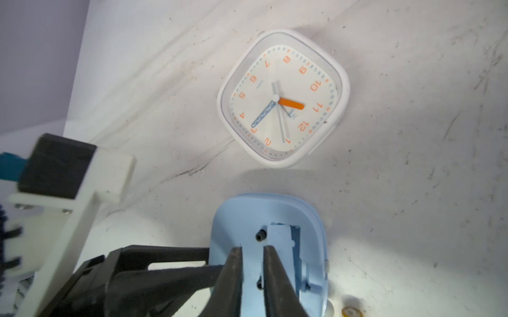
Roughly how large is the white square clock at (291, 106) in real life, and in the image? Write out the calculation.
Physical span ≈ 9.1 cm
Edges: (237, 62), (327, 135)
Span in the image = √((327 - 237)² + (135 - 62)²) = 116 px
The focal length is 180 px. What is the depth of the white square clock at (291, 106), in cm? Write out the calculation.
Distance from the camera = focal length · physical span / span in the image = 180 · 9.1 / 116 = 14.1 cm
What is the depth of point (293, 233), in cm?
12.3
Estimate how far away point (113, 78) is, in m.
0.33
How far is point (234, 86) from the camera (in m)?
0.16
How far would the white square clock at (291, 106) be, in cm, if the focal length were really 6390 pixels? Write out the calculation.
Distance from the camera = focal length · physical span / span in the image = 6390 · 9.1 / 116 = 501.3 cm
